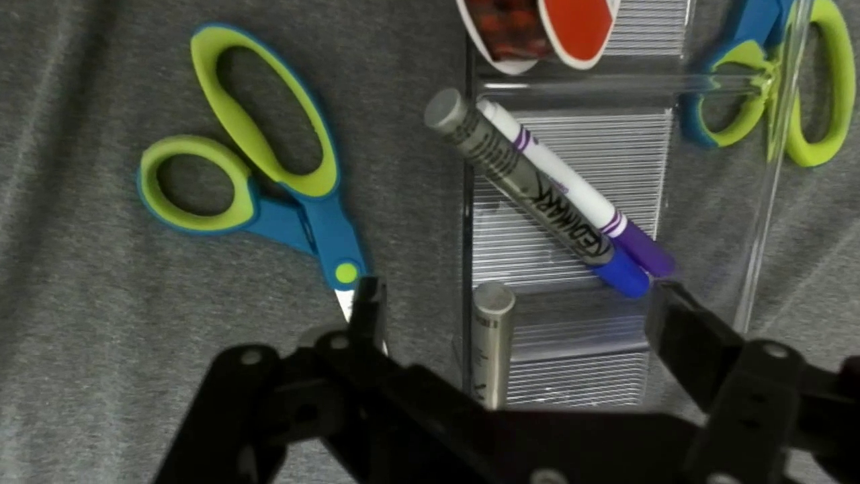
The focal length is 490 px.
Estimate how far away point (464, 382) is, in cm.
25.3
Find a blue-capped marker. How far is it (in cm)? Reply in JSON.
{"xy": [455, 118], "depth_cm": 14.6}
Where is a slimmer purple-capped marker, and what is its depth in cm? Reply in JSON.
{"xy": [605, 216], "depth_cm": 22.3}
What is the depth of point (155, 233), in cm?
21.7
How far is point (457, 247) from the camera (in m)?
0.246
